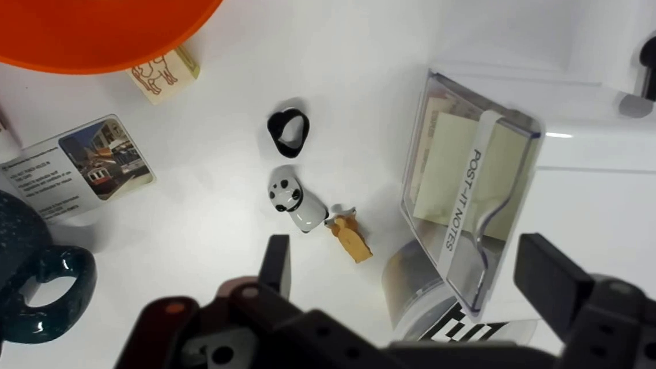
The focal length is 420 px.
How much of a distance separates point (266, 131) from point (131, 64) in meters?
0.113

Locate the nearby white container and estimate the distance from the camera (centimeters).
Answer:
(610,226), 20.3 centimeters

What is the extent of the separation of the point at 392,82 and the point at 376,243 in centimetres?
14.0

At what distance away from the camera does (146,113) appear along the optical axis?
28.0 centimetres

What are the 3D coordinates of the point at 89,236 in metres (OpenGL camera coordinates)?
(-0.179, -0.039, -0.315)

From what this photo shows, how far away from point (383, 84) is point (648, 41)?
200mm

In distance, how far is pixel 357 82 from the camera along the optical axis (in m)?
0.295

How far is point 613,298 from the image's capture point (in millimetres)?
110

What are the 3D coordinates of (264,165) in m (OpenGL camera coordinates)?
(-0.047, 0.014, -0.313)

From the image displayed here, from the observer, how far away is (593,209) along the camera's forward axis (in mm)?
196

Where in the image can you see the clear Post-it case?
(466, 195)

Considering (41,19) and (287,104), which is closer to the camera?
(41,19)

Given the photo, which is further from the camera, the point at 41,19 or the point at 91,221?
the point at 91,221

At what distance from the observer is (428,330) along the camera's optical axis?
31.2 cm

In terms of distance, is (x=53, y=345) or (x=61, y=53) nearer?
(x=61, y=53)

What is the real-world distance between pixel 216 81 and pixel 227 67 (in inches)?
0.46

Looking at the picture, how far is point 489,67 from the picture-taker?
306 millimetres

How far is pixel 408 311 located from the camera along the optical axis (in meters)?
0.303

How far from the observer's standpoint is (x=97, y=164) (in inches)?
11.41
